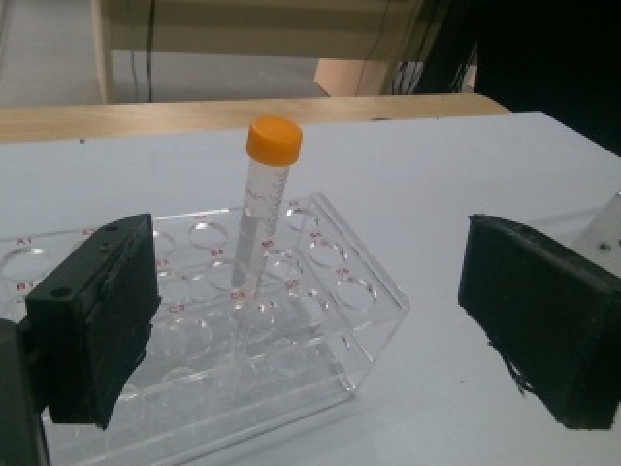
the orange cap width across: 1.9cm
the orange cap depth from viewpoint: 16.0cm
